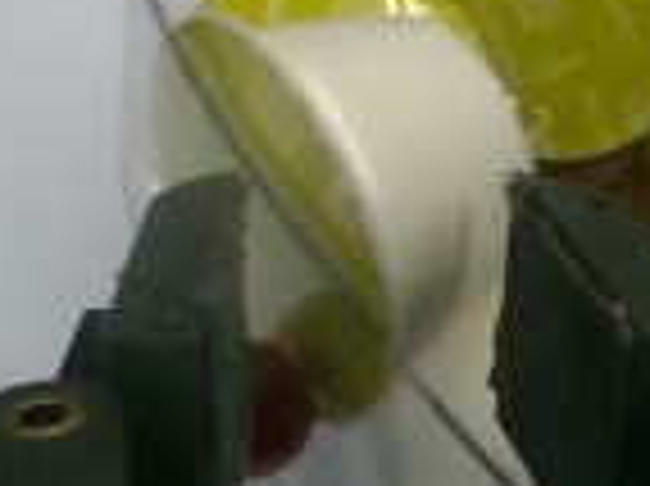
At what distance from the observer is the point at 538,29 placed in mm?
167

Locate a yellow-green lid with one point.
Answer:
(311, 188)

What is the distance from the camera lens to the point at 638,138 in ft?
0.55

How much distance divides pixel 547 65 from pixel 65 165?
167 mm

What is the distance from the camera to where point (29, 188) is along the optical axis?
0.28m

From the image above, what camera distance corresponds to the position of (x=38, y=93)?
0.30 metres

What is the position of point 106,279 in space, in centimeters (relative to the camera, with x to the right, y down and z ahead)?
(-6.0, 1.0, 27.2)

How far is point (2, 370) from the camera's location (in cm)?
24.7

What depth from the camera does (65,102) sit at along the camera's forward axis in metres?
0.30

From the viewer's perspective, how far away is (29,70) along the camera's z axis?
1.005 feet

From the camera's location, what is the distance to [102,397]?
0.07 meters

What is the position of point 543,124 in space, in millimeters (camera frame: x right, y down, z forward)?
(37, -20, 168)
